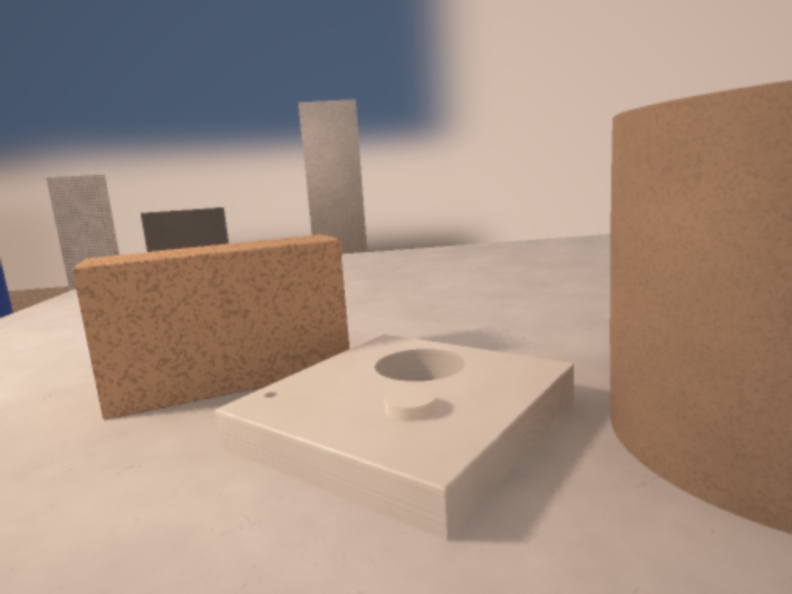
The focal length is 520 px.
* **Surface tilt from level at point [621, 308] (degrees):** 89 deg
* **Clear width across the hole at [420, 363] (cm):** 5.2 cm
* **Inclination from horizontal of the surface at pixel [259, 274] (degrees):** 90 deg
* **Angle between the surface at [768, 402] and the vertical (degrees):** 1 deg
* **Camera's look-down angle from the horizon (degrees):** 13 deg
